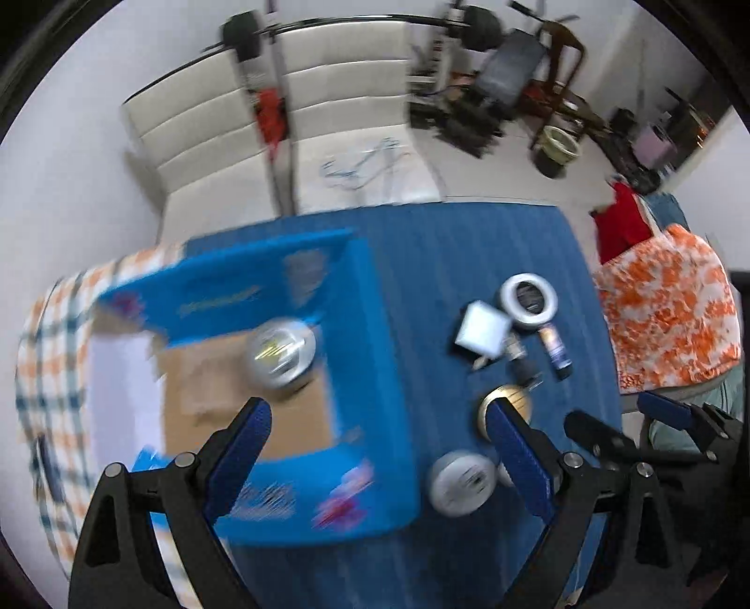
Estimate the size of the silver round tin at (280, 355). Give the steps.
Real span ≈ 7.5 cm
Edge pixels: (274, 390), (287, 318)
Span in the image = √((287 - 274)² + (390 - 318)²) = 73 px
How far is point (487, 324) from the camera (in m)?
0.32
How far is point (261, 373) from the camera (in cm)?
27.0
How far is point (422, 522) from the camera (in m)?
0.28
